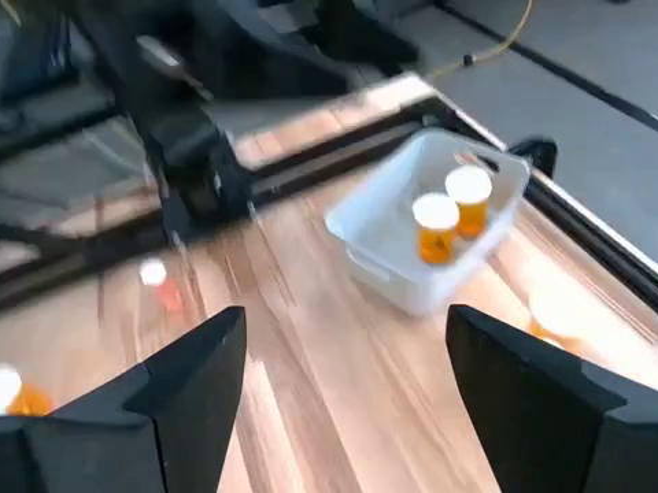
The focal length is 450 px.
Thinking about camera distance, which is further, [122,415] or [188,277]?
[188,277]

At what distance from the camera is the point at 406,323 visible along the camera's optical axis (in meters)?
0.46

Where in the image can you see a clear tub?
(432, 226)

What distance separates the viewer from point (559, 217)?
0.51 m

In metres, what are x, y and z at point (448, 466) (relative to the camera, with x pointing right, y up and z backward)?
(0.098, -0.181, -0.368)

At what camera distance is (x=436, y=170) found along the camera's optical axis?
56.7cm

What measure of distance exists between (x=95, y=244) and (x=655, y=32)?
9.334 ft

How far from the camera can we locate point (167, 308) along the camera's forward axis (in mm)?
524

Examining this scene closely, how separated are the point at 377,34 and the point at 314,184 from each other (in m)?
0.40

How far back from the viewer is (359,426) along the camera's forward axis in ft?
1.31

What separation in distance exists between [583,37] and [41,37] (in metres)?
2.54

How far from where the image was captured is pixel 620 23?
2.43 m

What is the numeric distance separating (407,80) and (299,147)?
0.23 metres

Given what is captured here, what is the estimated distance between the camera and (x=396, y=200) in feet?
1.82

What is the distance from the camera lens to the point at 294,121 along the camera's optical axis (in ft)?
2.40

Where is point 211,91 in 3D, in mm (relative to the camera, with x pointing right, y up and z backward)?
(-63, 84, -237)

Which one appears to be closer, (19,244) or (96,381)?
(96,381)

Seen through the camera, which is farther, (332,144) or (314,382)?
(332,144)
